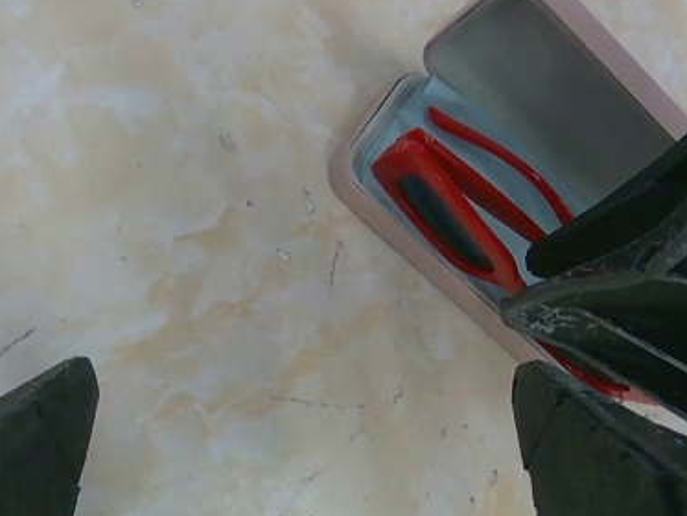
Measured from the camera, the spot at (643, 260) is 7.7 in away.
In the depth comparison of the spot at (282, 481) and the spot at (352, 168), the closer one is the spot at (282, 481).
Between the spot at (643, 260) and the spot at (352, 168), the distance is 4.8 in.
